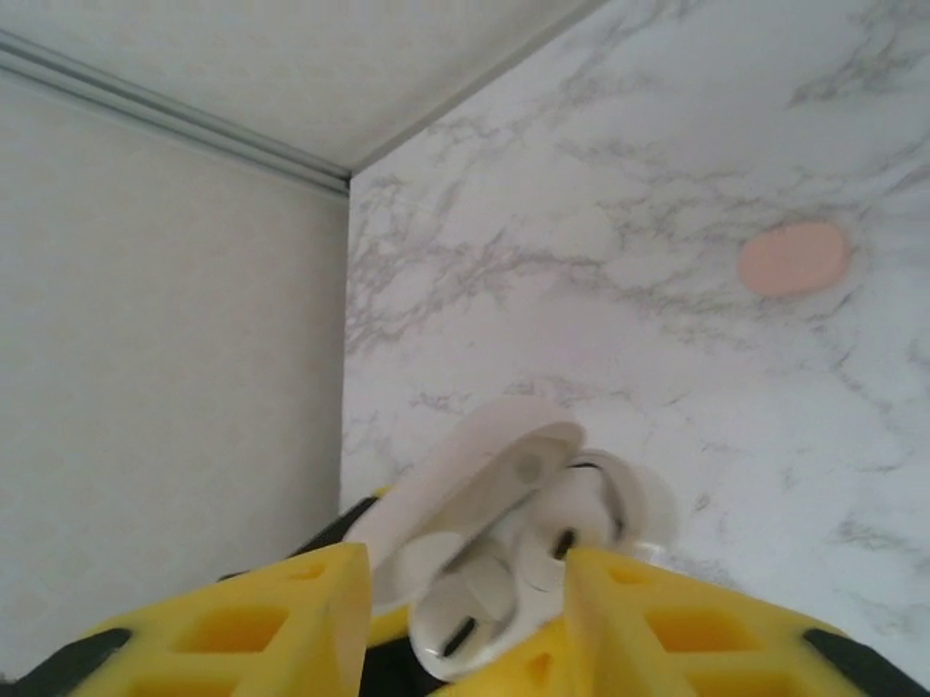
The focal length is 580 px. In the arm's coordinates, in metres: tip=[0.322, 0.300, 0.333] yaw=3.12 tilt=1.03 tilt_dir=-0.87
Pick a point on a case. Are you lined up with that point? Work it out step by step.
Case: at (480, 481)
Going straight down, the gripper lands at: (530, 563)
Error right in the picture: about 0.001 m
Error up in the picture: about 0.015 m
Picture right, in the arm's axes = (cos(yaw), sin(yaw)) = (cos(3.12), sin(3.12)) = (-1.000, 0.022)
Picture up, in the arm's axes = (-sin(yaw), cos(yaw)) = (-0.022, -1.000)
Move = error right * picture right + error up * picture up = 0.001 * (-1.000, 0.022) + 0.015 * (-0.022, -1.000) = (-0.001, -0.015) m
Target = tip + move = (0.322, 0.300) + (-0.001, -0.015) = (0.321, 0.285) m
Length of the move = sqrt((-0.001)^2 + (-0.015)^2) = 0.015 m
Lined up (within 0.02 m)? 0.015 < 0.02, so yes
